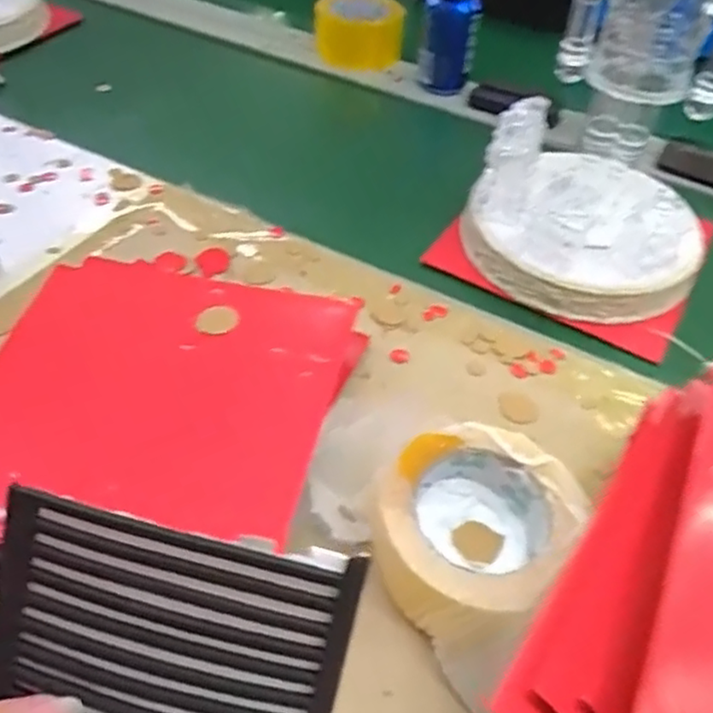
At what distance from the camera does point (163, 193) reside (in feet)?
2.177

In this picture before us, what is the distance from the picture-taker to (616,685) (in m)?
0.266

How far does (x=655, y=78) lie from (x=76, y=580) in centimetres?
52.3

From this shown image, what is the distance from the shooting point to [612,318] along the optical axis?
0.568m

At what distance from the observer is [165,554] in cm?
22.7

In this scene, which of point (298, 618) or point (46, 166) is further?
point (46, 166)

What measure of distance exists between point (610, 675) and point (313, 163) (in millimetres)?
782

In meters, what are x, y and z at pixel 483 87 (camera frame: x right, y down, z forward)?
(0.156, -0.330, 0.809)

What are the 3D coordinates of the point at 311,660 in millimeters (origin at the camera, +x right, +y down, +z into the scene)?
(-15, 104, 230)

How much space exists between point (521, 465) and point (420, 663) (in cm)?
12.4

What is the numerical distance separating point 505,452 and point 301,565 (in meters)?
0.206

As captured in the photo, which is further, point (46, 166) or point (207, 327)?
point (46, 166)

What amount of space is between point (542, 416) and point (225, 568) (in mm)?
328

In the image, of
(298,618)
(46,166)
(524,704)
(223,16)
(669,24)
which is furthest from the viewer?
(223,16)

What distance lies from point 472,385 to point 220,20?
77.4 centimetres

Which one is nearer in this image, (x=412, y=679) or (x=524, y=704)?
(x=524, y=704)

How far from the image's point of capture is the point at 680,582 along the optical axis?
280mm

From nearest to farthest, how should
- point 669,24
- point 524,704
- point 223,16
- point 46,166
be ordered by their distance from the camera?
1. point 524,704
2. point 669,24
3. point 46,166
4. point 223,16

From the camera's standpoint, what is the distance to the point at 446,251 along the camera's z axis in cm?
61.3

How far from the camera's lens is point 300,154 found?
912 millimetres

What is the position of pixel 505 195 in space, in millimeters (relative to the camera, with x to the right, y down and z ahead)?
(135, -145, 597)

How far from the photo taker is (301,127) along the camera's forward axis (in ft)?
2.942

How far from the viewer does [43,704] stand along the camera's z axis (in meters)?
0.238
